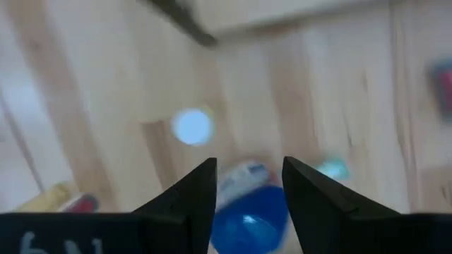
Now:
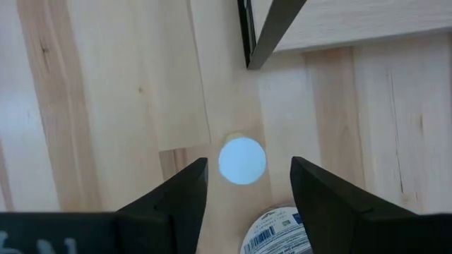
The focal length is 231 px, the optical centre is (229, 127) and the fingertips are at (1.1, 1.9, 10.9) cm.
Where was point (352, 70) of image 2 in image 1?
[299, 40]
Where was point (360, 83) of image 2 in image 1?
[307, 51]
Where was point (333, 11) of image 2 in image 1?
out of view
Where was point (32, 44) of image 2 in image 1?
[24, 40]
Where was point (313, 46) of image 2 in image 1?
[258, 21]
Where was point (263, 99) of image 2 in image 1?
[223, 74]
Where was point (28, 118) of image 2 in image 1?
[32, 103]
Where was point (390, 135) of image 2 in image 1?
[337, 94]
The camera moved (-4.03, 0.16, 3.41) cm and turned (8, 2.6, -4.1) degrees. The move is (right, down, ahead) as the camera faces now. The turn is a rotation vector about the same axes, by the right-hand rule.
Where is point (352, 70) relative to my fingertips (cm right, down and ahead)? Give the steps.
Same point in image 1: (299, 40)
Lens distortion: small
With the camera's turn undone = (299, 40) rotated by (-8, -2.6, 4.1) degrees = (290, 81)
Shift in x = 290 - 352 = -62 px
Pixels from centre = 290 - 229 = 61 px
Depth = (focal length * move right - pixels from centre * move ahead) / shift = (231 * (-4.03) - 61 * 3.41) / (-62) = (-930.93 - 208.01) / (-62) = -1138.94 / (-62) = 18.4 cm
Right of the camera = (x - centre x) * depth / focal length = (352 - 229) * 18.4 / 231 = 9.8 cm
Down from the camera = (y - centre y) * depth / focal length = (70 - 127) * 18.4 / 231 = -4.5 cm
Offset = (right, down, depth) - fingertips = (9.8, -4.5, 18.4) - (1.1, 1.9, 10.9) = (8.7, -6.4, 7.5) cm
Between the fingers? no
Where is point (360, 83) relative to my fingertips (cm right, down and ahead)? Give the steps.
Same point in image 1: (307, 51)
Lens distortion: small
With the camera's turn undone = (307, 51) rotated by (-8, -2.6, 4.1) degrees = (297, 91)
Shift in x = 297 - 360 = -63 px
Pixels from centre = 297 - 229 = 68 px
Depth = (focal length * move right - pixels from centre * move ahead) / shift = (231 * (-4.03) - 68 * 3.41) / (-63) = (-930.93 - 231.88) / (-63) = -1162.81 / (-63) = 18.5 cm
Right of the camera = (x - centre x) * depth / focal length = (360 - 229) * 18.5 / 231 = 10.5 cm
Down from the camera = (y - centre y) * depth / focal length = (83 - 127) * 18.5 / 231 = -3.5 cm
Offset = (right, down, depth) - fingertips = (10.5, -3.5, 18.5) - (1.1, 1.9, 10.9) = (9.4, -5.4, 7.6) cm
Between the fingers? no
